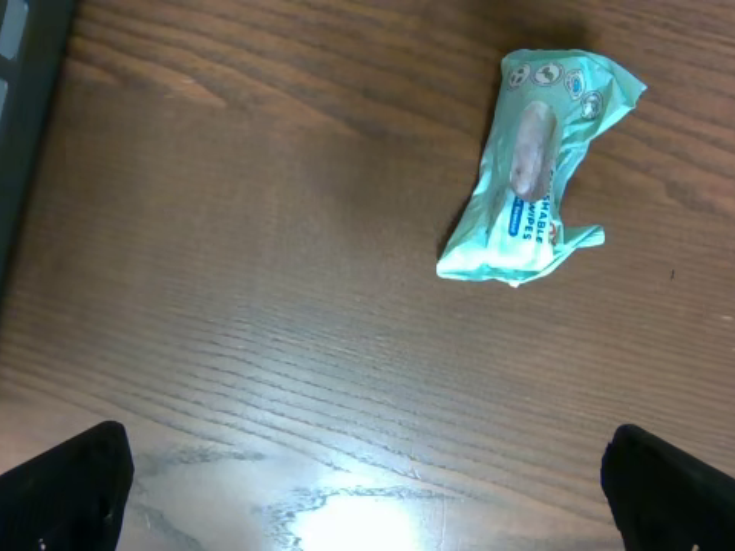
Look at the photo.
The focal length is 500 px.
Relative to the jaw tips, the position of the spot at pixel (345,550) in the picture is lower.
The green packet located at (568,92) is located 20cm from the end effector's fingertips.
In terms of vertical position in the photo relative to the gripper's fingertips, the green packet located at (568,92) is further up.
